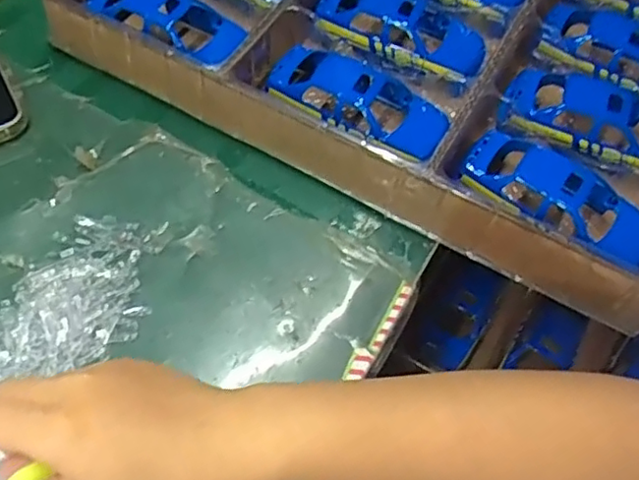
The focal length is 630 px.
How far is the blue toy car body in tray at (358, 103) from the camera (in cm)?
41.8
